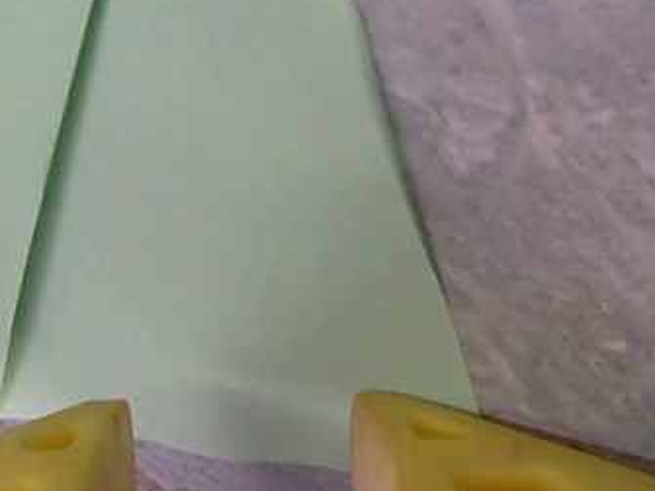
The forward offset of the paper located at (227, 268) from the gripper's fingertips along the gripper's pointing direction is 1.2 cm.
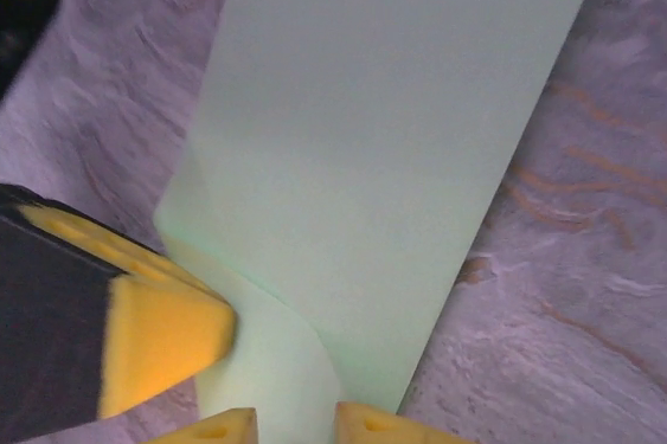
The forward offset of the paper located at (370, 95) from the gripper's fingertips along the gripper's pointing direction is 5.3 cm.
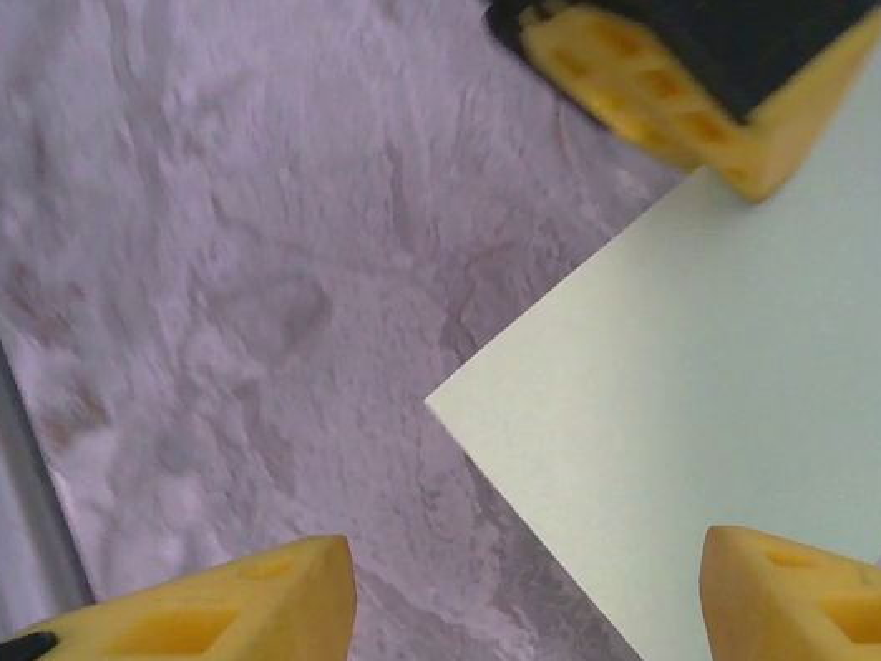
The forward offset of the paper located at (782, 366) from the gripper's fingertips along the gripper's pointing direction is 5.3 cm.
